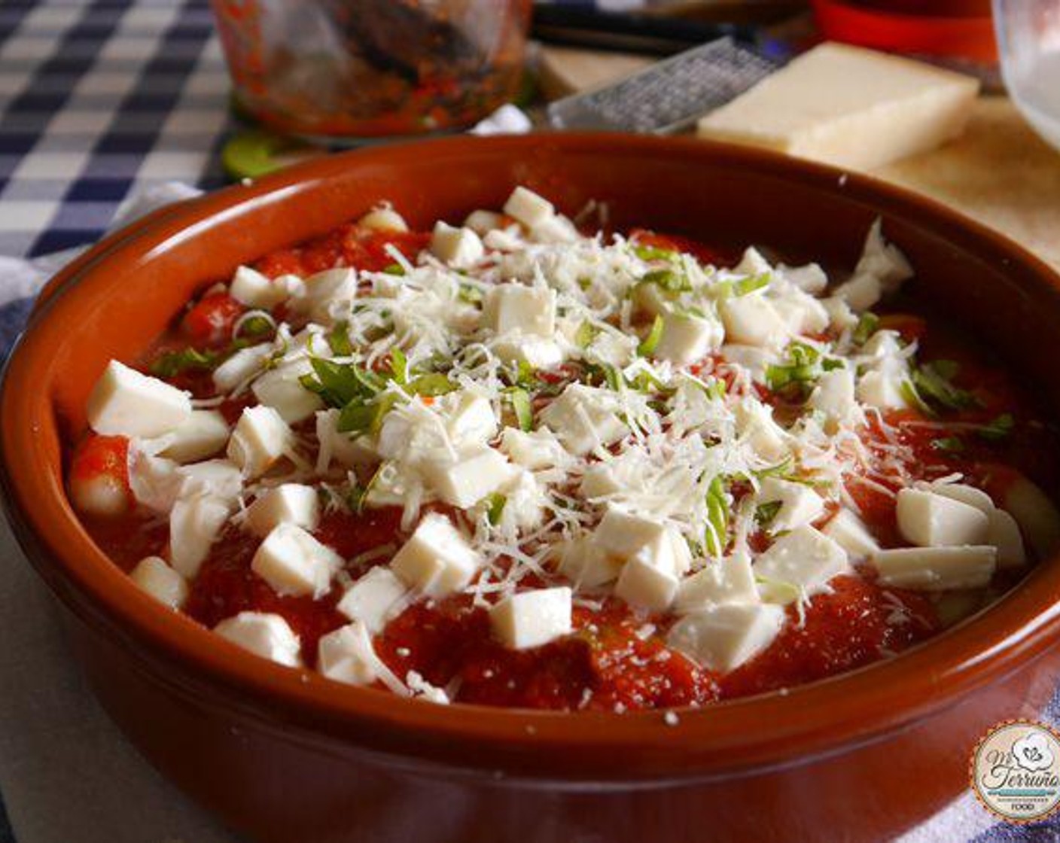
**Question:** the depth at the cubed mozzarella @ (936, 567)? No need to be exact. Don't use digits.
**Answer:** Four hundred eighty-two millimetres

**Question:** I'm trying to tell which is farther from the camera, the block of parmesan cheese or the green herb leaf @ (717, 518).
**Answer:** The block of parmesan cheese

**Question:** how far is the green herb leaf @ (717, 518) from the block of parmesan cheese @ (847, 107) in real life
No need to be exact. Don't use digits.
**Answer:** Two hundred sixty-six millimetres

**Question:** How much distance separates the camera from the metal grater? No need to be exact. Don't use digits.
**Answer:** Seven hundred forty millimetres

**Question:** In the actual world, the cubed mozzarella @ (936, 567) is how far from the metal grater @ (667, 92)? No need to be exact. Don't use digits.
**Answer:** Three hundred one millimetres

